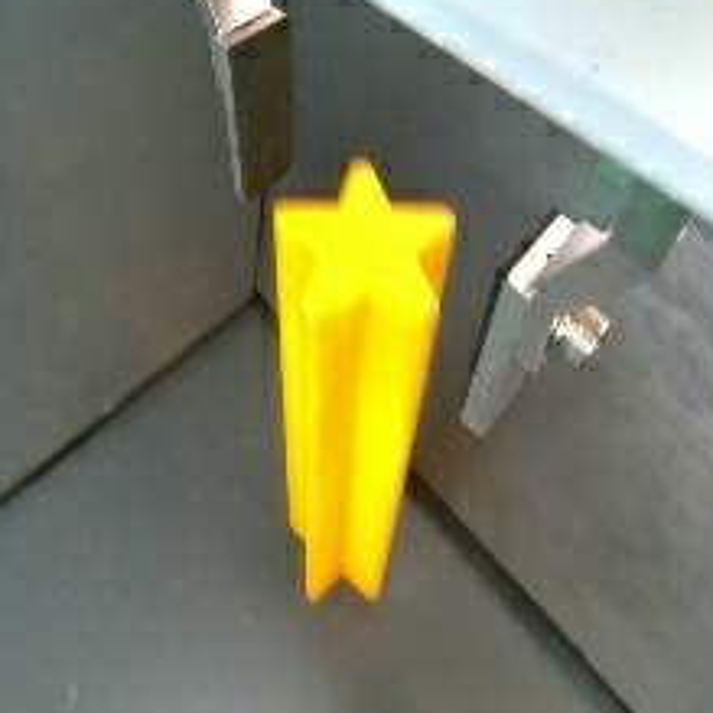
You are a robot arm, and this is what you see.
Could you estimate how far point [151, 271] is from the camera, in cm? 29.3 cm
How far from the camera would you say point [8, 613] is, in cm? 22.8 cm
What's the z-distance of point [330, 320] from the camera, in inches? 5.3 in
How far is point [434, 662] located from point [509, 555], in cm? 5.3 cm
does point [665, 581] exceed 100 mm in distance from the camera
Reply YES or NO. YES
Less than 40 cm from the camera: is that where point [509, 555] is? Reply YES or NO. YES
